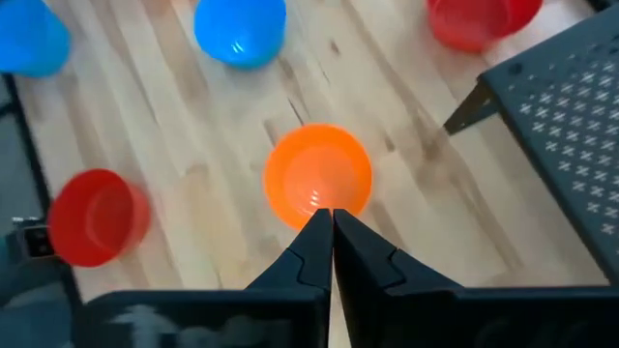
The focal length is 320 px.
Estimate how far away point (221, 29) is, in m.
0.42
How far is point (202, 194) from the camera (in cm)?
41.1
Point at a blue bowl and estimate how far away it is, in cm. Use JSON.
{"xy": [239, 29], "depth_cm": 42.9}
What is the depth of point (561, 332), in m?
0.04
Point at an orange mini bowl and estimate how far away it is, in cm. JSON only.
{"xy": [319, 167], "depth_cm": 38.8}
